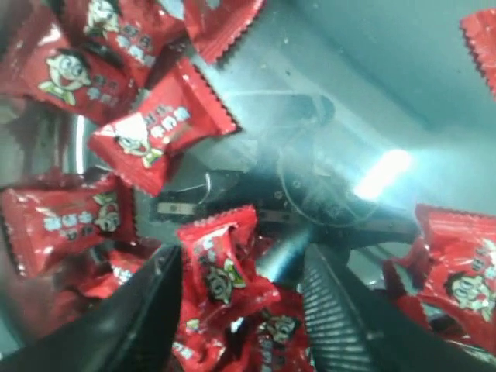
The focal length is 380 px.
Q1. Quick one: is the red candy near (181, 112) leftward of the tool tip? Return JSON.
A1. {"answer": true}

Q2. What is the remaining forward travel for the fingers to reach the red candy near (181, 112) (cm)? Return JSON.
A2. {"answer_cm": 2.5}

